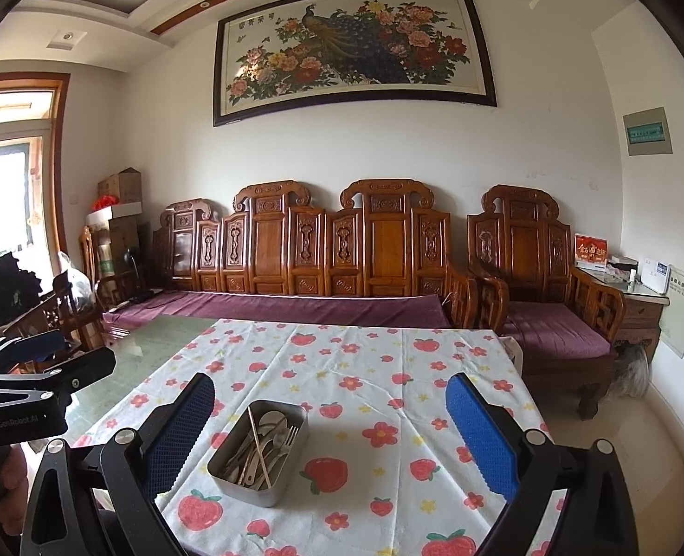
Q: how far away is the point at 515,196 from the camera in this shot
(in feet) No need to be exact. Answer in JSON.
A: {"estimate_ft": 4}
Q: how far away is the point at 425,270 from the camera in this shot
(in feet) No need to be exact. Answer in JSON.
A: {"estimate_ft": 5}
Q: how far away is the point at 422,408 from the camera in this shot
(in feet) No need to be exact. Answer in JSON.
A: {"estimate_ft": 2}
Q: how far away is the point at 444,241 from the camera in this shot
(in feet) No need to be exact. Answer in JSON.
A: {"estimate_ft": 5}
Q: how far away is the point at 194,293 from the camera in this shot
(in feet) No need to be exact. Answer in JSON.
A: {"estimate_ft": 6}
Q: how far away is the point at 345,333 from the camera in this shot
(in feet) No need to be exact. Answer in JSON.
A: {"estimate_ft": 3}
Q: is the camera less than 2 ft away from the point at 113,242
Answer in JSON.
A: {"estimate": false}
